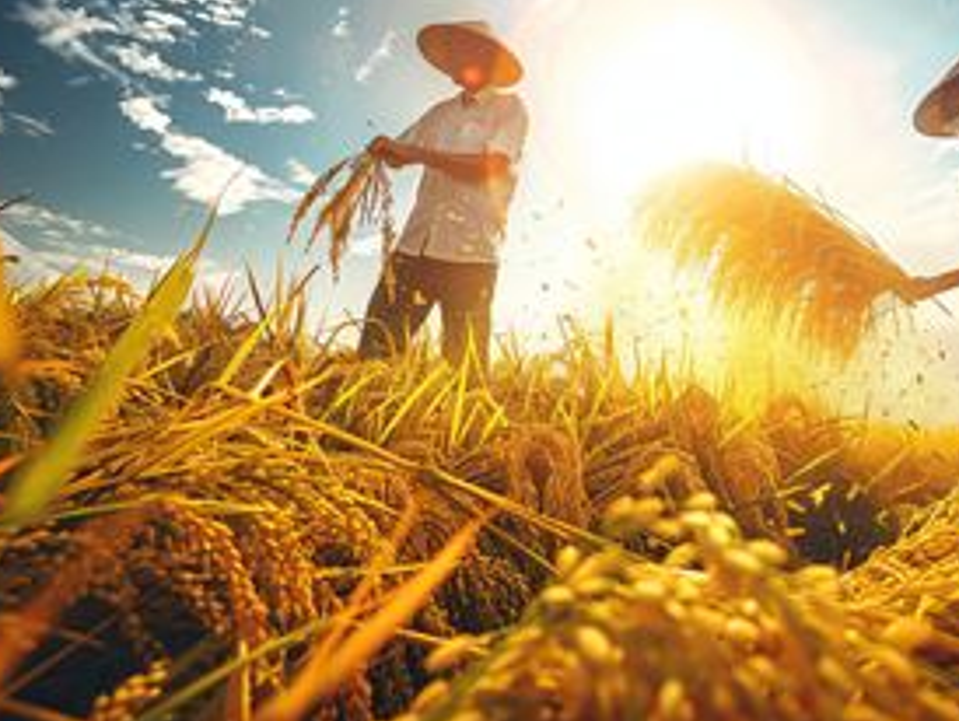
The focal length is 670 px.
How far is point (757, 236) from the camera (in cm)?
199.3
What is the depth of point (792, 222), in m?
1.974
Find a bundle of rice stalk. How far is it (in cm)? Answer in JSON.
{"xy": [771, 253], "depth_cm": 203.9}
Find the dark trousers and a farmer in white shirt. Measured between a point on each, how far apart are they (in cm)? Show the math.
Dark trousers: at (418, 299), depth ≈ 214.2 cm
Farmer in white shirt: at (453, 201), depth ≈ 220.0 cm
Offset across the image ≈ 33.7 cm
Depth offset = 220.0 − 214.2 = 5.8 cm
Distance = √(offset across the image² + depth offset²) = √(33.7² + 5.8²) = 34.2 cm
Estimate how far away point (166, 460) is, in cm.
65.6
